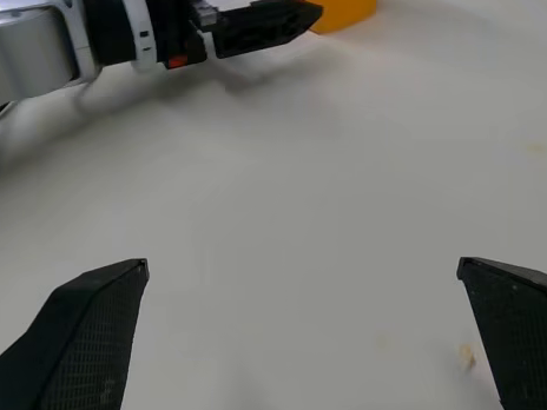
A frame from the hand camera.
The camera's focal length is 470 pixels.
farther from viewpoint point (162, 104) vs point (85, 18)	Point (162, 104)
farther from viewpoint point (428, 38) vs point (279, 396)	Point (428, 38)
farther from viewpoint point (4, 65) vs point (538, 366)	Point (4, 65)
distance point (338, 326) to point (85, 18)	22.4 centimetres
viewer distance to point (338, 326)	18.5 centimetres
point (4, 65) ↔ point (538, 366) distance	28.2 centimetres
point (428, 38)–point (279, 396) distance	26.2 centimetres
